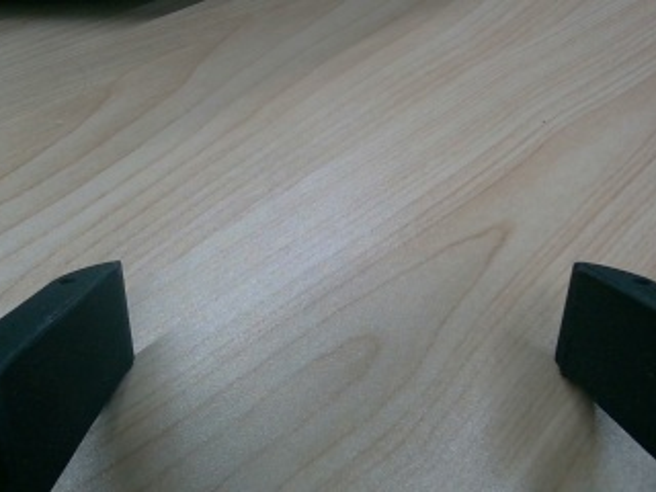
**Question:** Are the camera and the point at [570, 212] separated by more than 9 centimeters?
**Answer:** yes

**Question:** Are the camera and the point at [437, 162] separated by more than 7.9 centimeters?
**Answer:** yes

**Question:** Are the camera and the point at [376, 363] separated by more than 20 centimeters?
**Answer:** no

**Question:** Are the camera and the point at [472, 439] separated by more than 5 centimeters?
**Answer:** yes

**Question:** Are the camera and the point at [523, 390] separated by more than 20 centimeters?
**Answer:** no

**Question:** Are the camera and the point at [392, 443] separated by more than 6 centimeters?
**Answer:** yes

